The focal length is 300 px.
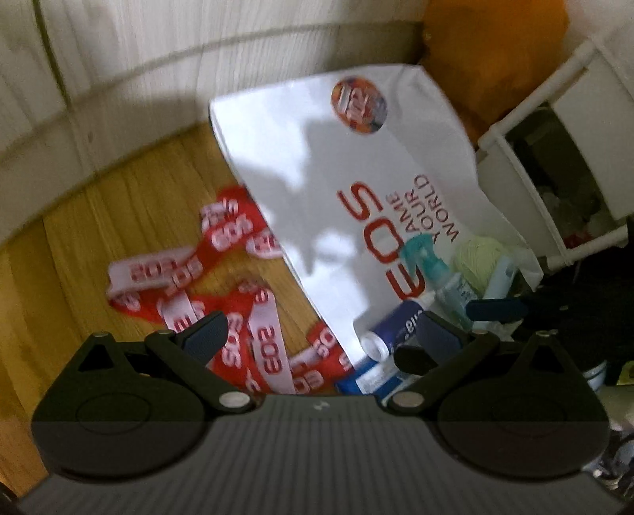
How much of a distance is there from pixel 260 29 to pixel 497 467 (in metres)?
0.333

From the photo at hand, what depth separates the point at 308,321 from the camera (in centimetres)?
30.4

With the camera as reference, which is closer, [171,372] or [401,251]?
[171,372]

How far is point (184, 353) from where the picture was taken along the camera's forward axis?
0.082 m

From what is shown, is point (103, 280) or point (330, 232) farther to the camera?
point (330, 232)

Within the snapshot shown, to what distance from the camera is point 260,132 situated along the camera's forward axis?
326mm

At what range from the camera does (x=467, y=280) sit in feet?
1.141

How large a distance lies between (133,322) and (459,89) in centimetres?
51.3

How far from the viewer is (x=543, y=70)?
259 millimetres

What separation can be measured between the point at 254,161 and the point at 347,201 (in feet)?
0.388

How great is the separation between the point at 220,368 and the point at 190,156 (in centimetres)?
23.9

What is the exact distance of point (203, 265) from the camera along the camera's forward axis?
270mm

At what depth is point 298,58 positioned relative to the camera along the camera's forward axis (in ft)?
1.044

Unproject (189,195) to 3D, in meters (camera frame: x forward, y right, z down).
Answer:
(0.304, -0.147, -0.062)

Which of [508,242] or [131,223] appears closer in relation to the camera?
[131,223]

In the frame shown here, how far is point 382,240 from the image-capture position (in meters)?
0.357

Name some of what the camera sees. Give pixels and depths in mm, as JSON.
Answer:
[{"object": "white panelled wall", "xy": [119, 78], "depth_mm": 178}, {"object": "blue can", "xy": [396, 324], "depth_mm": 294}, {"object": "teal spray bottle", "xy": [439, 278], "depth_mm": 340}]

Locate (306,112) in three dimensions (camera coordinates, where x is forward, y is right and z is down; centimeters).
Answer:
(35.3, -2.0, -17.6)
